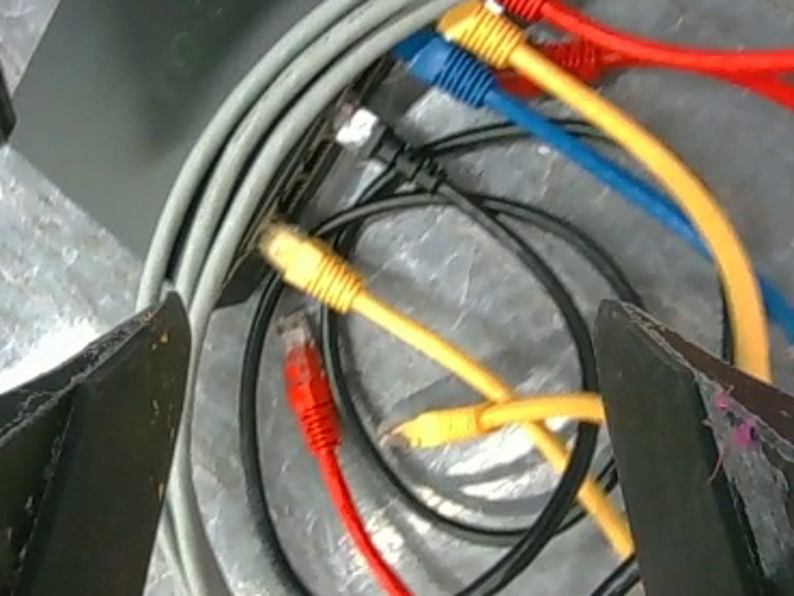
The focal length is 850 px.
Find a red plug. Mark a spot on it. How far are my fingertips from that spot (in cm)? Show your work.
Where the fingertips would meet: at (391, 324), depth ≈ 14.9 cm
Red plug: at (304, 371), depth ≈ 26.4 cm
Ahead = object depth - fingertip depth = 26.4 - 14.9 = 11.5 cm
Right of the fingertips ≈ -2.9 cm
Down from the fingertips ≈ 3.1 cm
Distance = √(ahead² + right² + down²) = √(11.5² + (-2.9)² + 3.1²) = 12.3 cm
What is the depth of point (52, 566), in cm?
8.9
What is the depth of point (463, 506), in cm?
26.2
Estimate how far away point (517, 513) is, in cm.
25.6
